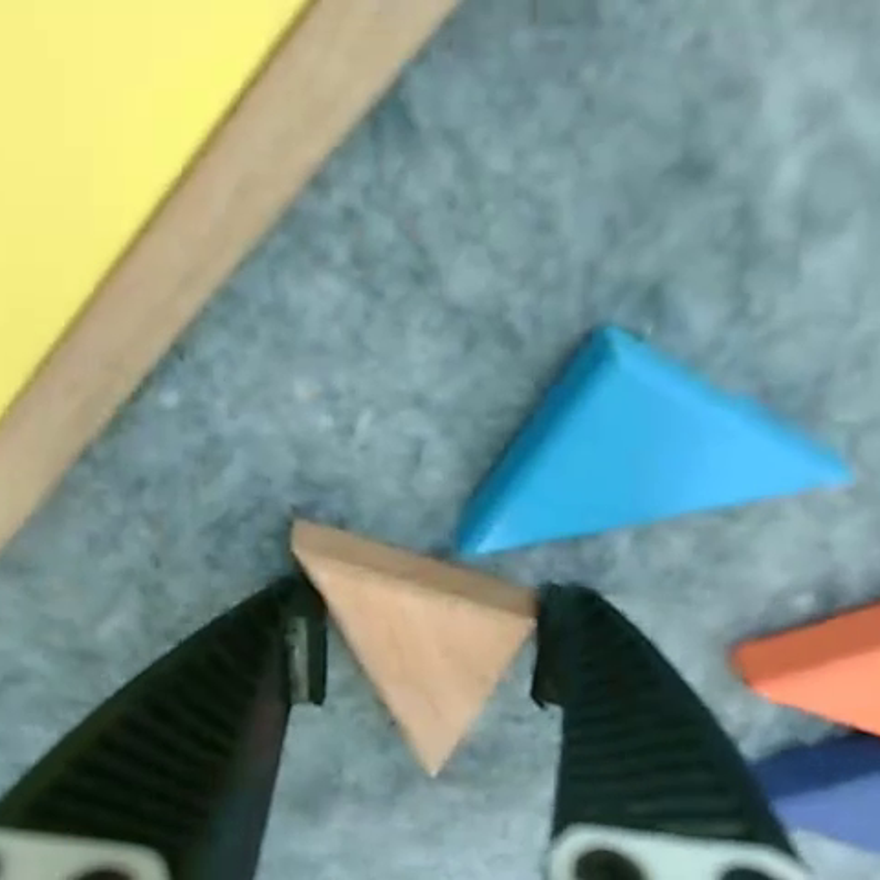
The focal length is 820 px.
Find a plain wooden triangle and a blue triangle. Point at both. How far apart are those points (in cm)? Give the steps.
Plain wooden triangle: pixel (417, 633), depth ≈ 11.1 cm
Blue triangle: pixel (633, 450), depth ≈ 9.5 cm
Difference across the image ≈ 3.5 cm
Depth difference = 11.1 - 9.5 = 1.6 cm
Straight-line distance = √(difference across the image² + depth difference²) = √(3.5² + 1.6²) = 3.8 cm
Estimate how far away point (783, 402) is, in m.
0.101
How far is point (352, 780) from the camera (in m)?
0.136
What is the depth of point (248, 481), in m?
0.110
